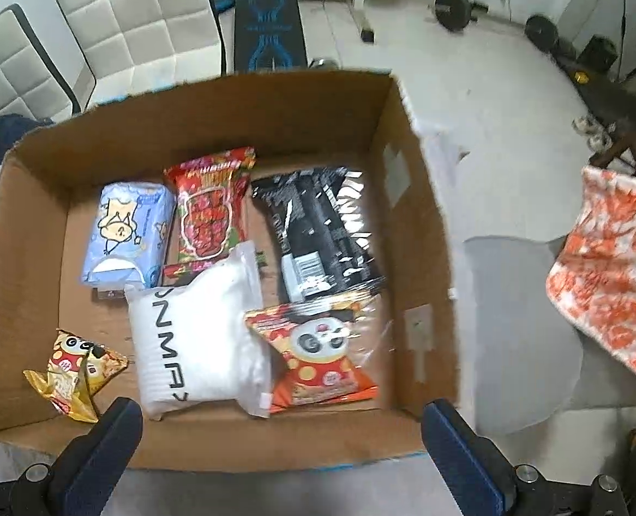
lens-to-surface at (481, 135) distance = 126.4 cm
distance from the surface at (292, 269) to the surface at (481, 135) = 135.6 cm
farther from viewpoint the surface at (27, 302) vs the surface at (400, 451) = The surface at (27, 302)
depth to the surface at (292, 269) = 26.2 cm
